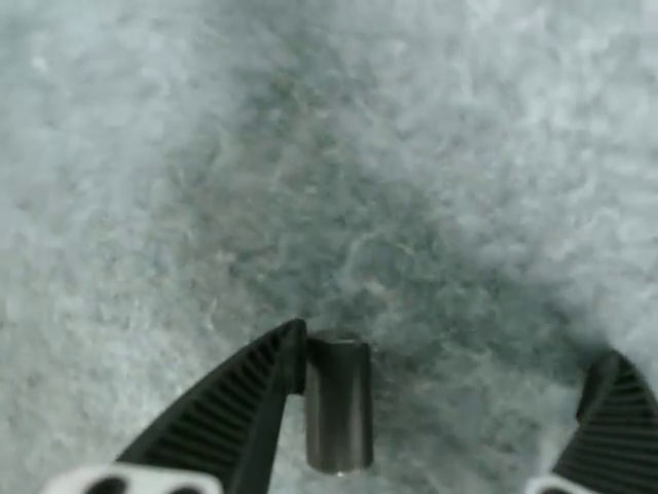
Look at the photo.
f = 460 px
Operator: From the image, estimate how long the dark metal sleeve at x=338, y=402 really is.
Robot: 0.035m
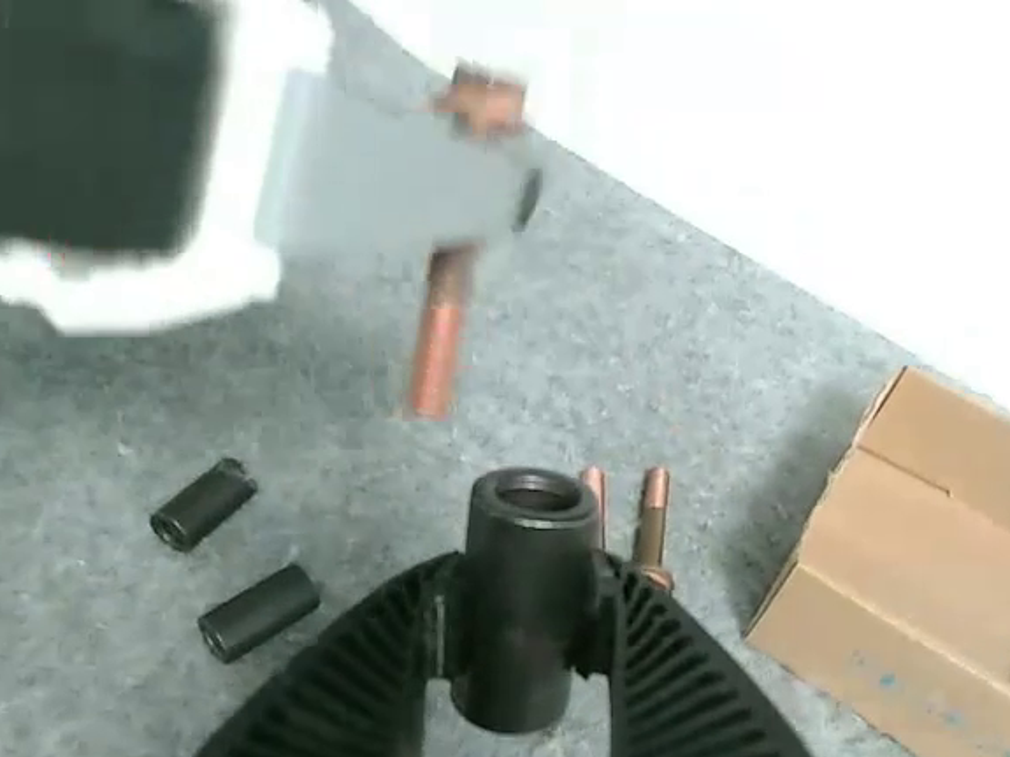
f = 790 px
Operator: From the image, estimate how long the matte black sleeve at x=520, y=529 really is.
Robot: 0.040m
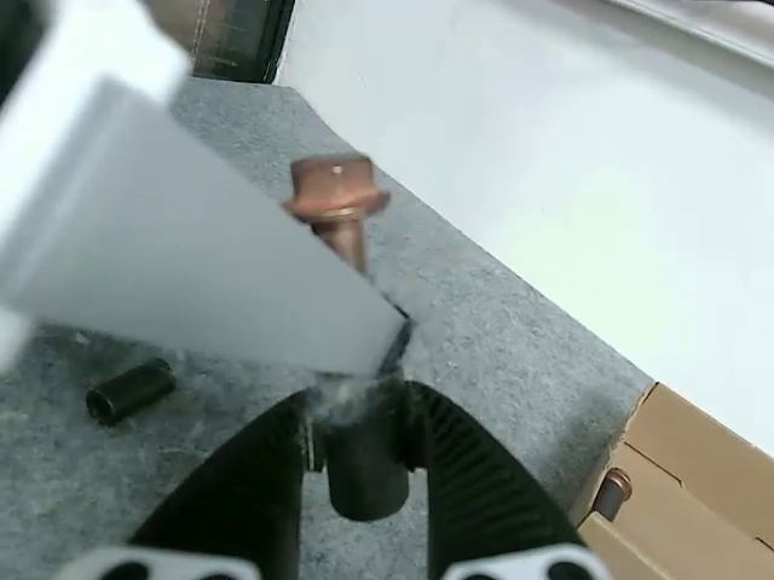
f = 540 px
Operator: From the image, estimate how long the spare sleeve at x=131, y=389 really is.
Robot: 0.040m
